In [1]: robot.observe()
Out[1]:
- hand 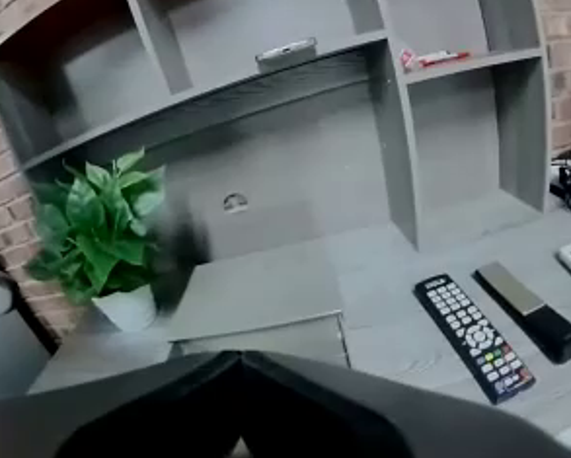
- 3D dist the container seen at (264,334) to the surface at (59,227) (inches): 12.6
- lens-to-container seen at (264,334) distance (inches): 14.5
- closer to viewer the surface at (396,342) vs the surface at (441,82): surface at (396,342)
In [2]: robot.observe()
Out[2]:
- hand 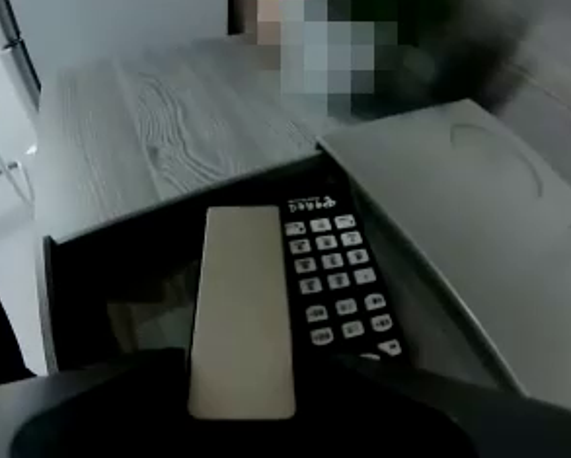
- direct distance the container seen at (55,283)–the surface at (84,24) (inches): 26.5
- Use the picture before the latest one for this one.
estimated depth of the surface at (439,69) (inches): 14.1
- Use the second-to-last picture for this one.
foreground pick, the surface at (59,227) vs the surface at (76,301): surface at (59,227)
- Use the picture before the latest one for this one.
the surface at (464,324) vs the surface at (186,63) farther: surface at (186,63)
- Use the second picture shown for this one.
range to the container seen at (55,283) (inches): 4.3
